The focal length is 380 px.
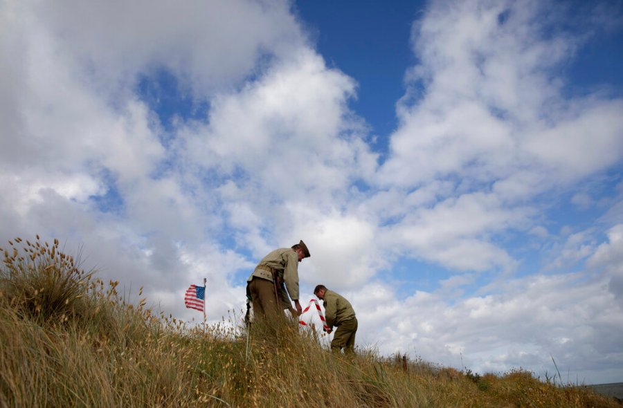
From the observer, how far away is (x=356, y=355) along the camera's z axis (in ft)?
21.2

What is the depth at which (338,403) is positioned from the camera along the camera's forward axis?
3988mm

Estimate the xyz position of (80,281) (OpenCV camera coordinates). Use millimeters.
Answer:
(-2837, 948, 4668)

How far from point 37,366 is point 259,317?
13.3 feet

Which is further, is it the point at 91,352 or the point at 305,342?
the point at 305,342

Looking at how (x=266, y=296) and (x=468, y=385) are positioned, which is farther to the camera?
(x=468, y=385)

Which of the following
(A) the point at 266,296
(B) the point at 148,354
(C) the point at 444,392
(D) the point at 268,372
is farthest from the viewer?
(A) the point at 266,296

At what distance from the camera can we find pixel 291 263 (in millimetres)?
7102

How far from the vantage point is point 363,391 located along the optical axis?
4633 millimetres

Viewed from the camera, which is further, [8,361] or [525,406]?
[525,406]

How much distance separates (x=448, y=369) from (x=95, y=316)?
1525cm

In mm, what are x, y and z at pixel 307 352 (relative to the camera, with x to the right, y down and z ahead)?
(-62, 2030, 5195)

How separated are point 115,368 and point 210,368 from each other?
5.79 ft

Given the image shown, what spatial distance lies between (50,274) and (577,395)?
9443 millimetres

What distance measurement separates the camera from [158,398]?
338 centimetres

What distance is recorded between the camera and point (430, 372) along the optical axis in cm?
1248

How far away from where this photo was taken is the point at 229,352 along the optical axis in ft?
19.1

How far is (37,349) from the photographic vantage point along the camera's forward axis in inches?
122

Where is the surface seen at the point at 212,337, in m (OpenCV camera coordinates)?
(-1.67, 2.25, 6.43)

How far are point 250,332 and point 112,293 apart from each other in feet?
7.57

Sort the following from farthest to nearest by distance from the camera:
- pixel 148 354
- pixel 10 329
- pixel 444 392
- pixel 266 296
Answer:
1. pixel 266 296
2. pixel 444 392
3. pixel 148 354
4. pixel 10 329

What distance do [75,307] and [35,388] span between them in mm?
2046

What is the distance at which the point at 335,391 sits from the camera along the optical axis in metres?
4.16
